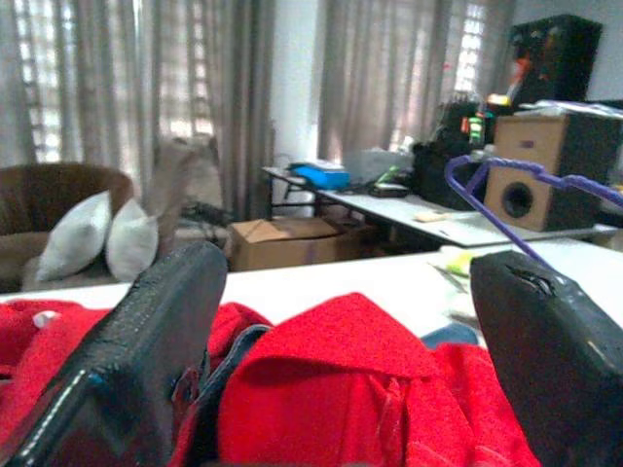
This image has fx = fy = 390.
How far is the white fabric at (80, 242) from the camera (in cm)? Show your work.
True size ≈ 15.3 cm
Edges: (57, 223), (96, 256)
Apparent size = √((96 - 57)² + (256 - 223)²) = 51 px
Distance = focal length · true size / apparent size = 390 · 15.3 / 51 = 117.0 cm
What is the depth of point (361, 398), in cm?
19.0
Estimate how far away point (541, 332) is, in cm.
7.1
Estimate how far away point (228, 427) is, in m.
0.17
